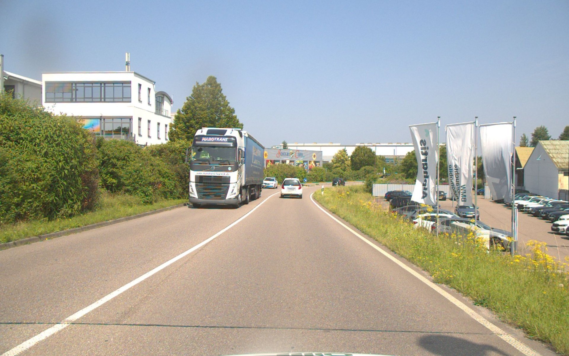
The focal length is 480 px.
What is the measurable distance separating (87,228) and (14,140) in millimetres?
3067

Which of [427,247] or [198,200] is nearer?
[427,247]

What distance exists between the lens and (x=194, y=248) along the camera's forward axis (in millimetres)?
10439

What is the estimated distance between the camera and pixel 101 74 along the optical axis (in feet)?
197

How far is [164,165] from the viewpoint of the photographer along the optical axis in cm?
2797

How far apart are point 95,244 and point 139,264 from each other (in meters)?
3.59

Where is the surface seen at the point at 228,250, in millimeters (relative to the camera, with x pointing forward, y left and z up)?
(10192, 1285, -1521)

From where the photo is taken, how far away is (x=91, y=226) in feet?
46.9

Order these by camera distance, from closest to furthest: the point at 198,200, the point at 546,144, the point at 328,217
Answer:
1. the point at 328,217
2. the point at 198,200
3. the point at 546,144

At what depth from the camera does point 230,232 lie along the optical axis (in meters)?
13.5

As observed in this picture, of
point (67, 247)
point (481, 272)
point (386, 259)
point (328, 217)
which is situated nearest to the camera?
point (481, 272)

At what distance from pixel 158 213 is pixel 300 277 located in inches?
562

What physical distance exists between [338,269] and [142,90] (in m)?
59.6

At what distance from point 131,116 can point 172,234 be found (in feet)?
165

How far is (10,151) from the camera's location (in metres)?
13.2

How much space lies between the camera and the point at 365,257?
9.35m

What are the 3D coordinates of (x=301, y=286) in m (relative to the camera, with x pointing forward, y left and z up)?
(6.92, -0.18, -1.53)

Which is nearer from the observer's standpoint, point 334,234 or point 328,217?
point 334,234

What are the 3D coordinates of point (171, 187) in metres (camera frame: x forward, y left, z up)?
(26.27, 6.49, -0.62)

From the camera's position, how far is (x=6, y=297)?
632 centimetres

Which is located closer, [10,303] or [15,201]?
[10,303]

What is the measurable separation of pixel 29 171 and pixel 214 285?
8605 mm

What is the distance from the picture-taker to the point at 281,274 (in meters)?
7.68
